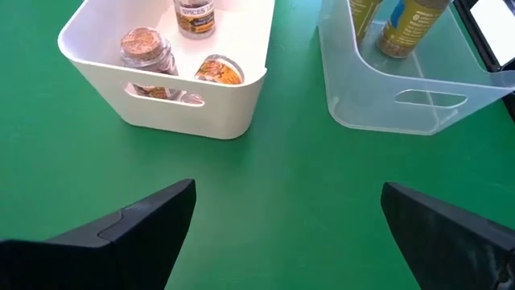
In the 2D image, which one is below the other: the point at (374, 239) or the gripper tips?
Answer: the point at (374, 239)
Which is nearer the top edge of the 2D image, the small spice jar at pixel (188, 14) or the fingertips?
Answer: the small spice jar at pixel (188, 14)
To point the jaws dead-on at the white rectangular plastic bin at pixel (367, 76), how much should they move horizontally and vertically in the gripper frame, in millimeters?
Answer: 71 to the right, then 39 up
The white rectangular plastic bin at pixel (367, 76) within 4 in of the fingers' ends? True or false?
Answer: false
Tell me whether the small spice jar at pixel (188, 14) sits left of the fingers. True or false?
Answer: true
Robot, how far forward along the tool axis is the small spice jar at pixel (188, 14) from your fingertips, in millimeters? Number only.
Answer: 199
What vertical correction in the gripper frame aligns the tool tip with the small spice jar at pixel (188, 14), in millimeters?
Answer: 93 up
